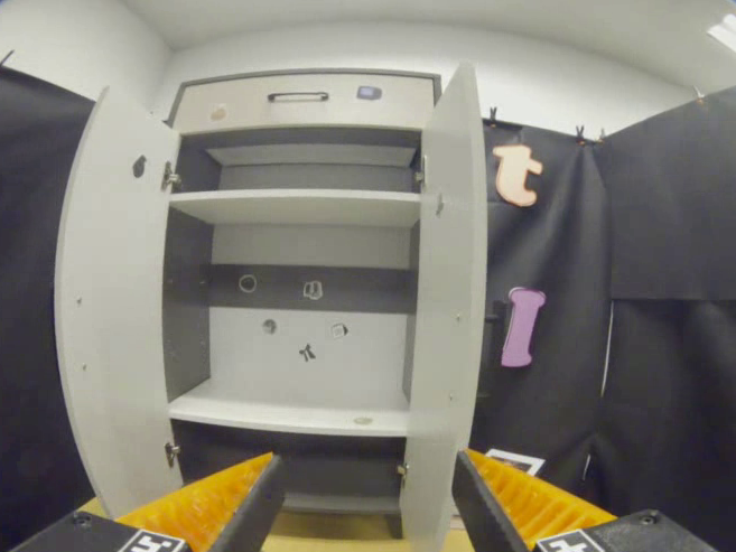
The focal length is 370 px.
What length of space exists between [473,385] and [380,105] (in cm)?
58.4

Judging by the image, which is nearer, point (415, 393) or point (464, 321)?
point (464, 321)

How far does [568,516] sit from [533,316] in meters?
1.204

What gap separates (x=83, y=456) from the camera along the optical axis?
0.292 m

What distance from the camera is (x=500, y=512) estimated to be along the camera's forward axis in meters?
0.084

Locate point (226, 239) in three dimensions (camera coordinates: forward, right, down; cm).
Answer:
(85.6, -36.0, -11.5)

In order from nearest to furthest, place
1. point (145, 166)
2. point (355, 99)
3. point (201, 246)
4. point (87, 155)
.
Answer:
point (87, 155) → point (145, 166) → point (355, 99) → point (201, 246)

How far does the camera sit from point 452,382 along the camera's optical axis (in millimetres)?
376

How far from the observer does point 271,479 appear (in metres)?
0.118

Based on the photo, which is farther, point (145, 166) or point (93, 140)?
point (145, 166)

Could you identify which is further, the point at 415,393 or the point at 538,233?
the point at 538,233

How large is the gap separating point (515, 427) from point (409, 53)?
6.468ft

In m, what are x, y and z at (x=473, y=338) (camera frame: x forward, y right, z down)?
(0.338, 0.106, 0.069)

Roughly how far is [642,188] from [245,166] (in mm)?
1350

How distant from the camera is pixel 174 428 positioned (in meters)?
0.556

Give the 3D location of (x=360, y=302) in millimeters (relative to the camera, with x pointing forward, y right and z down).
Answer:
(869, -19, 75)

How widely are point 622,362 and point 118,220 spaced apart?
152.6cm

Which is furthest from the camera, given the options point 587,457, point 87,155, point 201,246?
point 587,457

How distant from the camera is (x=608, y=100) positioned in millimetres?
1349

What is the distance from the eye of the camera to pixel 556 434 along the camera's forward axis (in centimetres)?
108.9

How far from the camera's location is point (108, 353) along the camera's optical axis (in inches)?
15.66

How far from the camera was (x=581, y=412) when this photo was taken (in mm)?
1099

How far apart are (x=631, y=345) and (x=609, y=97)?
1479mm
